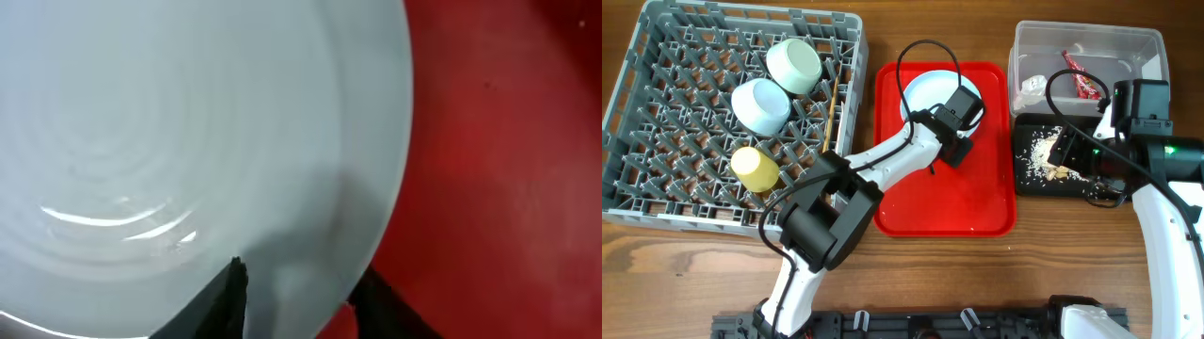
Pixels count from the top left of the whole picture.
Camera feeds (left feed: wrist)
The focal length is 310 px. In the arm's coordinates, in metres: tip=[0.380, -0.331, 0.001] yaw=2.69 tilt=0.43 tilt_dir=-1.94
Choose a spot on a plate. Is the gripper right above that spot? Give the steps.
Plate: pixel (189, 123)
Going straight down, the gripper lands at: (299, 272)
Offset right in the picture ≈ -0.038 m
Offset up in the picture ≈ 0.049 m
Picture right, in the arm's axes = (cos(yaw), sin(yaw)) = (cos(2.69), sin(2.69)) = (-0.900, 0.436)
Picture up, in the arm's axes = (-sin(yaw), cos(yaw)) = (-0.436, -0.900)
Move = offset right × picture right + offset up × picture up = -0.038 × (-0.900, 0.436) + 0.049 × (-0.436, -0.900) = (0.013, -0.061) m
Target = tip + move = (0.380, -0.331) + (0.013, -0.061) = (0.393, -0.392) m
Length of the move = √(0.013² + (-0.061)²) = 0.062 m
Lined up (within 0.02 m)? 0.062 ≥ 0.02, so no
